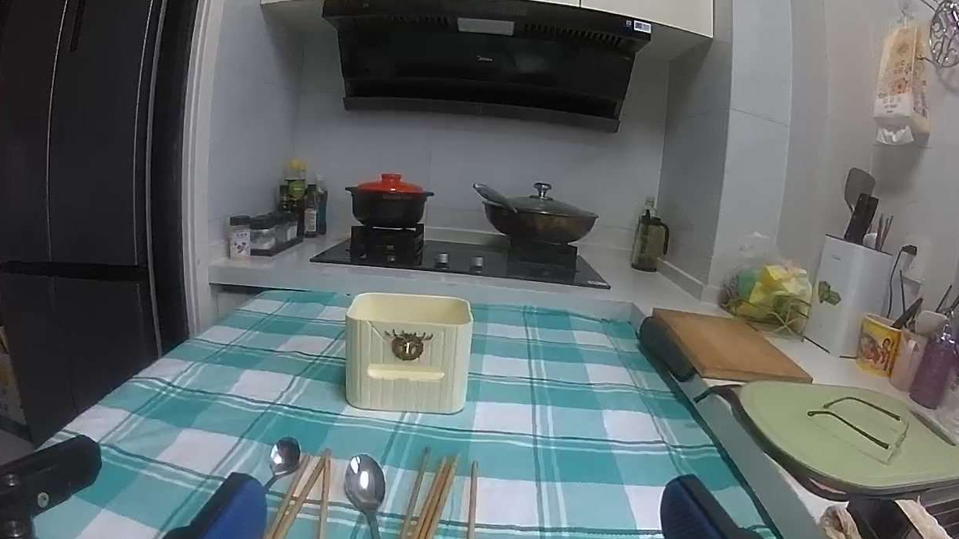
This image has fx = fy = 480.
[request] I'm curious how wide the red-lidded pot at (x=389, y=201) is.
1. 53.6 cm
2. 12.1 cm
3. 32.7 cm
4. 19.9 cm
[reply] 4. 19.9 cm
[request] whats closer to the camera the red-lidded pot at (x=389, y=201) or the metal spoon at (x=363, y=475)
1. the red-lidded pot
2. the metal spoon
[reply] 2. the metal spoon
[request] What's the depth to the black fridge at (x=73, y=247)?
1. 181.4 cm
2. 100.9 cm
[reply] 2. 100.9 cm
